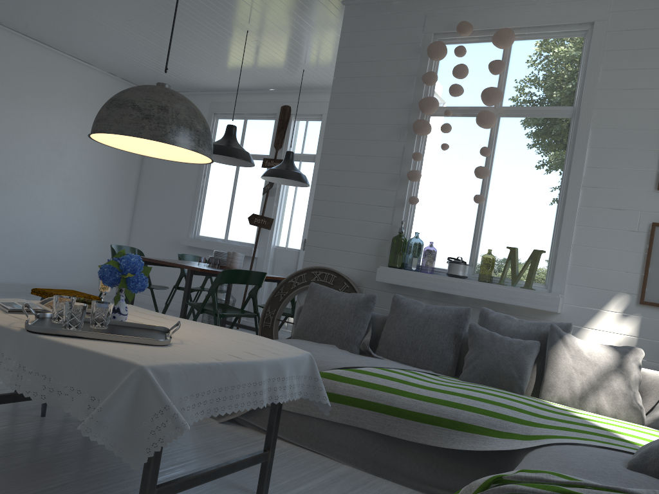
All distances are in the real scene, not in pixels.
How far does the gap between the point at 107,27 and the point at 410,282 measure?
5.30 metres

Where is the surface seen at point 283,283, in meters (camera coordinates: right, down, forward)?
(-0.44, 0.25, 5.45)

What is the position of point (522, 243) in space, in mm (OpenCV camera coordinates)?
(1531, -110, 4516)

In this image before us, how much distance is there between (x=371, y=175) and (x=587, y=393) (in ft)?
8.53

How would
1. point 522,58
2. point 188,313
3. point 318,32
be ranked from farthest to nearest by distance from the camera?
point 188,313 > point 318,32 > point 522,58

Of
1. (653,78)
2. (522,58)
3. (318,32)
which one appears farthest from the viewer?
(318,32)

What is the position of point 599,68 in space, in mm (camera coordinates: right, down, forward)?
(2024, -1417, 4279)

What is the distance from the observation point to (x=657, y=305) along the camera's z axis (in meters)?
3.93

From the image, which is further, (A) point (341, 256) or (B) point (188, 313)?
(B) point (188, 313)

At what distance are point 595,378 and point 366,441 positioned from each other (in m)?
1.47

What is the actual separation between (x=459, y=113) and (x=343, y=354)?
229cm

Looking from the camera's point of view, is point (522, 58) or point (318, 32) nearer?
point (522, 58)

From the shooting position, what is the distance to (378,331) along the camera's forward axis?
4.46 meters

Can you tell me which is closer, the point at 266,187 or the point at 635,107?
the point at 635,107

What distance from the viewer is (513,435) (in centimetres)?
300

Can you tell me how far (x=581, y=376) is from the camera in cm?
354

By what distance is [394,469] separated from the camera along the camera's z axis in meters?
3.28

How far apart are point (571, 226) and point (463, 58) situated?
5.70 ft

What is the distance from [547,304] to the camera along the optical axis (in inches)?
164

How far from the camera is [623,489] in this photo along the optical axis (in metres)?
1.87

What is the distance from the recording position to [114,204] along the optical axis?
977 cm

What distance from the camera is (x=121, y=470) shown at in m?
2.81

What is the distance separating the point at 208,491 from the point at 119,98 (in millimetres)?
1900
